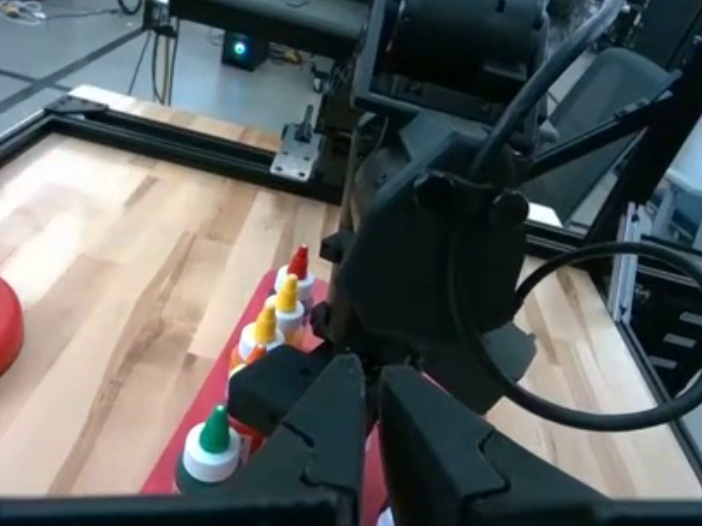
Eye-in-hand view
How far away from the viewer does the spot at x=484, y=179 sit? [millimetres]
187mm
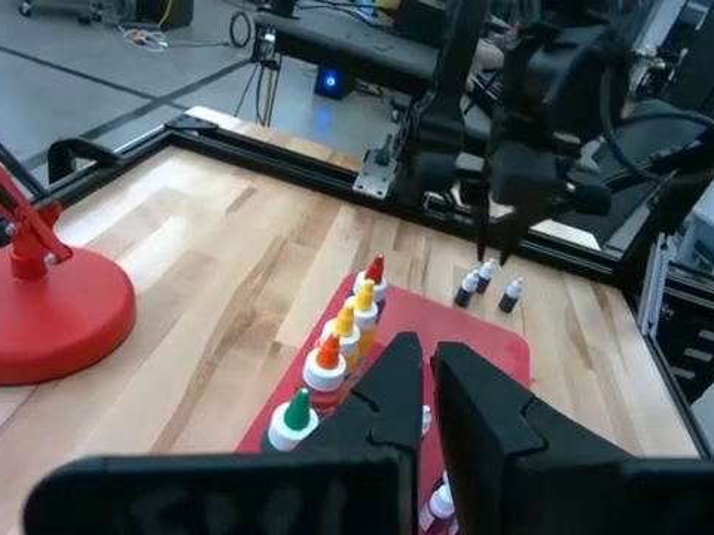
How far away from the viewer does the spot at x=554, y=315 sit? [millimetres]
616mm
